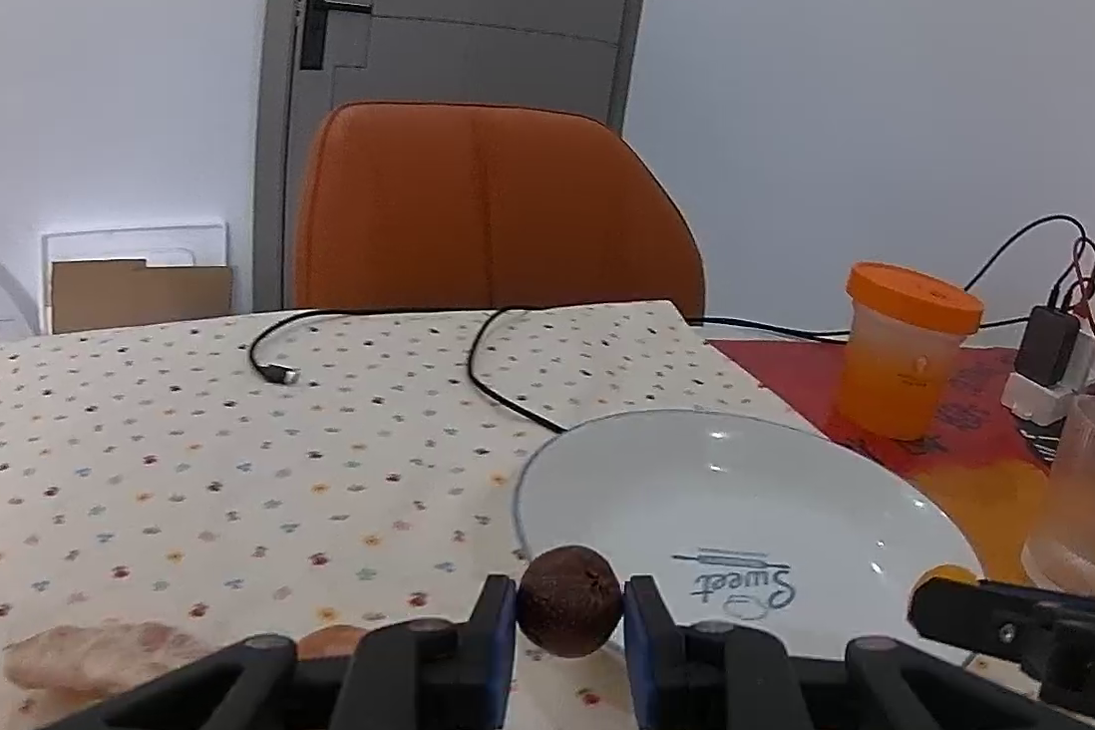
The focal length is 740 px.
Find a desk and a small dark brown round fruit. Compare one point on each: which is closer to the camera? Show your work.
Desk: pixel (134, 471), depth ≈ 32.6 cm
Small dark brown round fruit: pixel (569, 600), depth ≈ 13.8 cm
Comparison: 13.8 < 32.6
Closer to the camera: small dark brown round fruit
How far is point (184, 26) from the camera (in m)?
1.285
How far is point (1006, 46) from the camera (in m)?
0.775
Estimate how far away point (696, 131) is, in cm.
149.2
